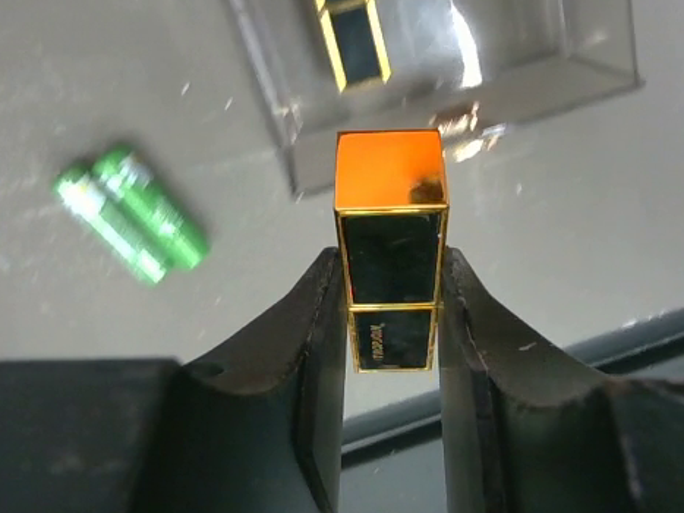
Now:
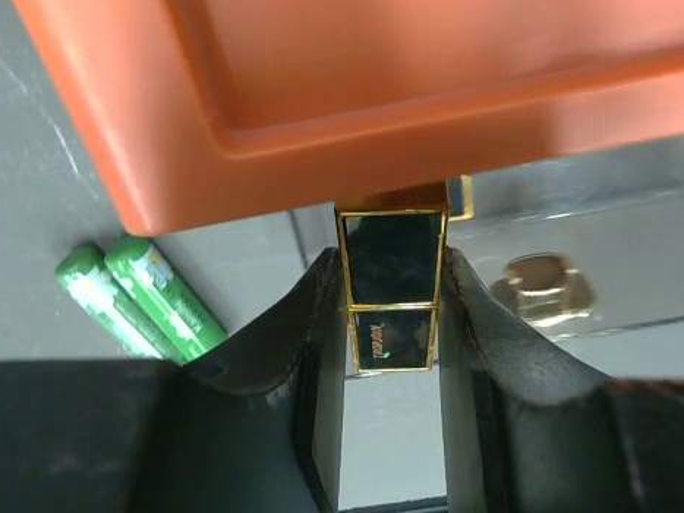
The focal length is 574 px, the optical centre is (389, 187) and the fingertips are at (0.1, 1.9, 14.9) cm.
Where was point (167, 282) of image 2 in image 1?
[148, 183]
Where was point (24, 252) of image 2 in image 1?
[20, 178]
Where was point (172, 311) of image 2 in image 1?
[153, 211]
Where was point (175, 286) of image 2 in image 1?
[155, 186]
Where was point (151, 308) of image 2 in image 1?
[134, 211]
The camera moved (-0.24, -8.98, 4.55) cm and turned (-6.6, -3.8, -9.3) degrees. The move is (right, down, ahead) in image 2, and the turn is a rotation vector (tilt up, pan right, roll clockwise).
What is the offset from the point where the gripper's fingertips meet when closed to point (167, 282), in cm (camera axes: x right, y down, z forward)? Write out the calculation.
In image 1: (148, 183)
Lens distortion: small
Corrected for the turn = (148, 183) rotated by (6.6, 3.8, 9.3) degrees = (198, 82)
Disparity in y = 82 - 282 = -200 px
Pixels from centre = 82 - 187 = -105 px
Depth = (focal length * move down - pixels from centre * move ahead) / disparity = (574 * (-8.98) - (-105) * 4.55) / (-200) = (-5154.52 - (-477.75)) / (-200) = -4676.77 / (-200) = 23.4 cm
Right of the camera = (x - centre x) * depth / focal length = (167 - 389) * 23.4 / 574 = -9.1 cm
Down from the camera = (y - centre y) * depth / focal length = (282 - 187) * 23.4 / 574 = 3.9 cm
Offset = (right, down, depth) - fingertips = (-9.1, 3.9, 23.4) - (0.1, 1.9, 14.9) = (-9.2, 2.0, 8.5) cm
If I closed now, would that point be between the fingertips? no
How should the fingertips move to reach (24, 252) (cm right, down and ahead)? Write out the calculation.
In image 1: (20, 178)
Lens distortion: small
Corrected for the turn = (20, 178) rotated by (6.6, 3.8, 9.3) degrees = (78, 58)
Disparity in y = 58 - 252 = -194 px
Pixels from centre = 58 - 187 = -129 px
Depth = (focal length * move down - pixels from centre * move ahead) / disparity = (574 * (-8.98) - (-129) * 4.55) / (-194) = (-5154.52 - (-586.95)) / (-194) = -4567.57 / (-194) = 23.5 cm
Right of the camera ~ -15.2 cm
Down from the camera ~ 2.7 cm
Offset = (right, down, depth) - fingertips = (-15.2, 2.7, 23.5) - (0.1, 1.9, 14.9) = (-15.3, 0.8, 8.6) cm
If I closed now, would that point be between the fingertips? no
